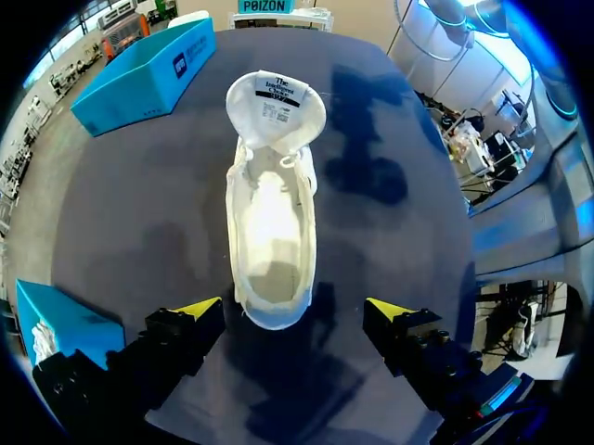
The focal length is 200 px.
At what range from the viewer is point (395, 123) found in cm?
35.0

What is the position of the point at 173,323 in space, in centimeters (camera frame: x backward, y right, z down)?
(-6.1, -4.9, 3.9)

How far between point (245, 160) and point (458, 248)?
1.269ft

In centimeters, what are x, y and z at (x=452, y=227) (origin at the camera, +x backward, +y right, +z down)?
(-29.0, 30.4, 0.1)

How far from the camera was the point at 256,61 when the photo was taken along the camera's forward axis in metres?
0.380

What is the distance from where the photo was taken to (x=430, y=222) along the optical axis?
286mm

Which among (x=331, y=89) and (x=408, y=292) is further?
(x=331, y=89)

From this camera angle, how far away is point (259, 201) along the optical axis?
0.237 meters

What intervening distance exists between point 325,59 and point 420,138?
1.168ft

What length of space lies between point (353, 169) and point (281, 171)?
120mm

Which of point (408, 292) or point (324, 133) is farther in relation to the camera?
point (324, 133)

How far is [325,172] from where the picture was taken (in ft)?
0.944

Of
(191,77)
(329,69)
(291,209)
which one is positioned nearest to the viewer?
(291,209)

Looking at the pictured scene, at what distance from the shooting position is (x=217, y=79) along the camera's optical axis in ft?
1.130

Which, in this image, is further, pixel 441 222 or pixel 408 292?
pixel 441 222

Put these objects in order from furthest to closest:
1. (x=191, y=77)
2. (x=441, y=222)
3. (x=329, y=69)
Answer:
1. (x=329, y=69)
2. (x=191, y=77)
3. (x=441, y=222)

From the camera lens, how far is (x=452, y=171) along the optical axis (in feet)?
1.096

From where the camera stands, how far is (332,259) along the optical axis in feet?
0.823

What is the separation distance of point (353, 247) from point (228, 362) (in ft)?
0.744

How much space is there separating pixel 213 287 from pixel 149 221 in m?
0.146

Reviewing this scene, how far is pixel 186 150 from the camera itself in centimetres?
27.7

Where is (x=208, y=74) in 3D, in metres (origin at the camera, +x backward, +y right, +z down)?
(-0.351, -0.222, -0.390)

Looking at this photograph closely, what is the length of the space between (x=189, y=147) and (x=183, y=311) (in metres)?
0.298
